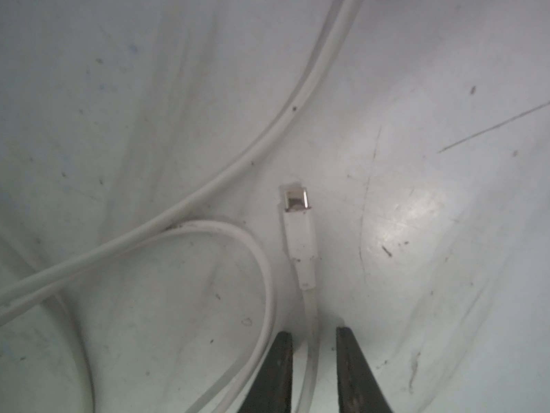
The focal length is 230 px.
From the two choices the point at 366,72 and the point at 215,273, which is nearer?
the point at 366,72

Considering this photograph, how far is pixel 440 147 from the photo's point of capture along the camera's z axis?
6.9cm

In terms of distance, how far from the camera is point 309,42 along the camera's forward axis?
0.068 m

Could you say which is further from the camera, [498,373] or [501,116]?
[498,373]

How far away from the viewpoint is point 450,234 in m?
0.075

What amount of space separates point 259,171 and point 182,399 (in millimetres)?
98

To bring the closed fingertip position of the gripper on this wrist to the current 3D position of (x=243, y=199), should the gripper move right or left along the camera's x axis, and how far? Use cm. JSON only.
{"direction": "left", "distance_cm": 2.4}

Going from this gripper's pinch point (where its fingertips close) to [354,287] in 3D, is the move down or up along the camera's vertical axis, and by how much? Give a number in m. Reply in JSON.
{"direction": "up", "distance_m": 0.022}

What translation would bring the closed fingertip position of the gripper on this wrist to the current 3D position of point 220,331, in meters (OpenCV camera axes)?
(-0.034, -0.005, 0.001)

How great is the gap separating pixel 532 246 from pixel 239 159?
0.353 ft

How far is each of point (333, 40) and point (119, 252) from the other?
9.8 cm

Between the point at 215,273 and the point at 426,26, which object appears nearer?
the point at 426,26

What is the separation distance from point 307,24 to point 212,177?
0.052 m

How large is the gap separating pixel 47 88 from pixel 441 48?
11.9cm

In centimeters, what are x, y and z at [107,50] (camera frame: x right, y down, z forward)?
(-4.9, -4.3, 7.6)

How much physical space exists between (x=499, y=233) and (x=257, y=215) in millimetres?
86

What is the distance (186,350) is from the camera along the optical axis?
0.099m

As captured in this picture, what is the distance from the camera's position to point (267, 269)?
0.085m

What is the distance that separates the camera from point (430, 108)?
6.7 cm

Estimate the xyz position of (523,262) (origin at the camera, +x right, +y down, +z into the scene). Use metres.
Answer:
(0.091, 0.019, 0.073)

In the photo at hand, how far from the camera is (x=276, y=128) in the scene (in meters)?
0.074

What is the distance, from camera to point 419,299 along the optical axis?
8.1cm

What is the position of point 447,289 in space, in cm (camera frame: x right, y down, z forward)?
(6.5, 2.9, 7.9)

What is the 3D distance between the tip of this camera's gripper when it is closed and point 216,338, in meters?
0.036

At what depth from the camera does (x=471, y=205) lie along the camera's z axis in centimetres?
7.2
